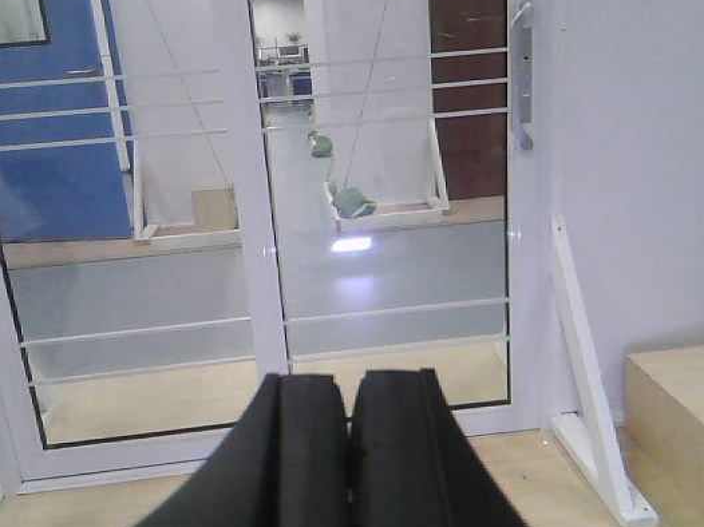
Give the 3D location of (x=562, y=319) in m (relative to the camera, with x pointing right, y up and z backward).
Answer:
(0.494, -0.130, -1.574)

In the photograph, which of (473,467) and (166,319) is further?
(166,319)

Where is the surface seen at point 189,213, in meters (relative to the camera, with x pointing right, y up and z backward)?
(-0.375, 0.116, -1.528)

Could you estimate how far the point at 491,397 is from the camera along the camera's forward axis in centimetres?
173.5

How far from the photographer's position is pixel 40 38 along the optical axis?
1.387 meters

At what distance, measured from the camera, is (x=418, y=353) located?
1.665 metres

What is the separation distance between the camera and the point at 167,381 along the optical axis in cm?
165.8

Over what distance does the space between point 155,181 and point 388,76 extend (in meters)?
0.574

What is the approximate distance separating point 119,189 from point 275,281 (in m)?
0.408

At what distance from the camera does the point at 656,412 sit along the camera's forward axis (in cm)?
155.1

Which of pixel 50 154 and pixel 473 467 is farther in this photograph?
pixel 50 154

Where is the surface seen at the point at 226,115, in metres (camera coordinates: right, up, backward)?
(-0.275, 0.325, -1.451)

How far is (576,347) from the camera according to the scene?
1518mm

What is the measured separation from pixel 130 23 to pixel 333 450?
58.43 inches

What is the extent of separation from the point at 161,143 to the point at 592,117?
0.981m

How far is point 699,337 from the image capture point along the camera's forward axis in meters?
1.692

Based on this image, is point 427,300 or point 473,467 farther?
point 427,300

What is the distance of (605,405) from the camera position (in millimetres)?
1443

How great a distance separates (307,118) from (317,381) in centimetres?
140.7

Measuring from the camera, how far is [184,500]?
3.25 inches

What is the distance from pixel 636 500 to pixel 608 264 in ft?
1.785
